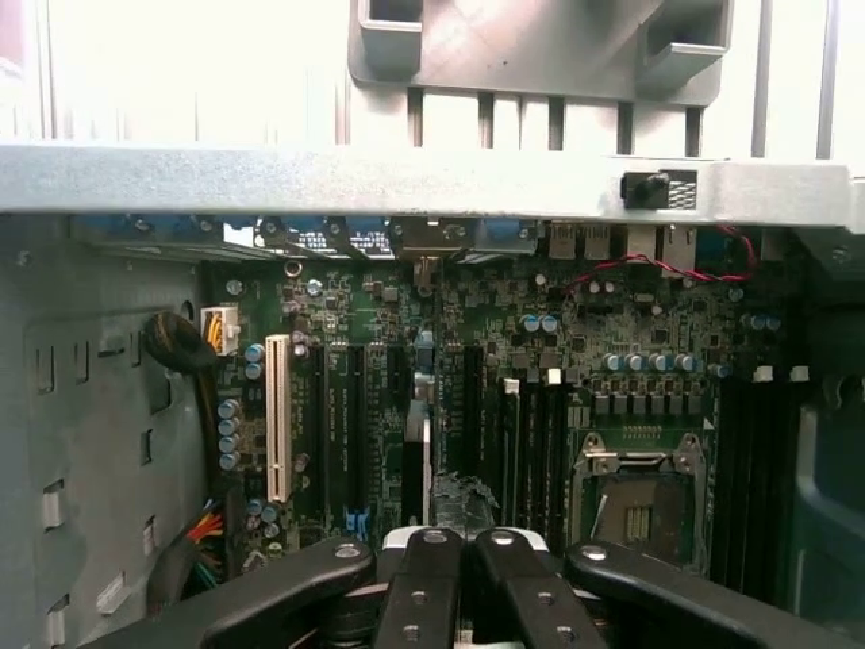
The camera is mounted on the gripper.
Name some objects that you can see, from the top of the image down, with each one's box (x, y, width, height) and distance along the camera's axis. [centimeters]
green motherboard: [208, 254, 591, 319]; 29.1 cm
black cable bundle: [143, 311, 77, 183]; 21.9 cm

